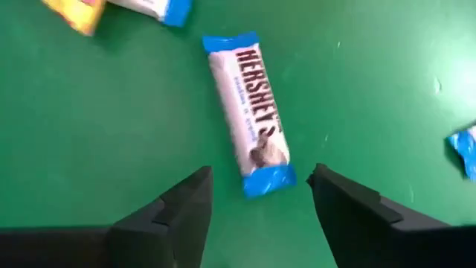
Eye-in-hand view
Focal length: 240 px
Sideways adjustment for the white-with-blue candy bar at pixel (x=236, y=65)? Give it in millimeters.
14 left
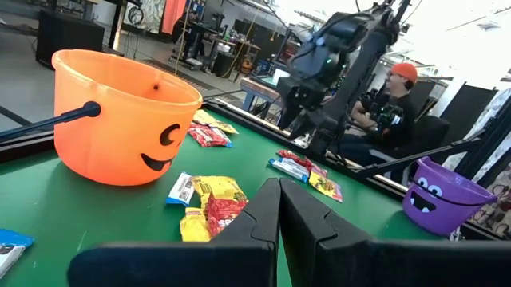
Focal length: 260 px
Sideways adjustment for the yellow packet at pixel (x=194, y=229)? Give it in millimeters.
85 left
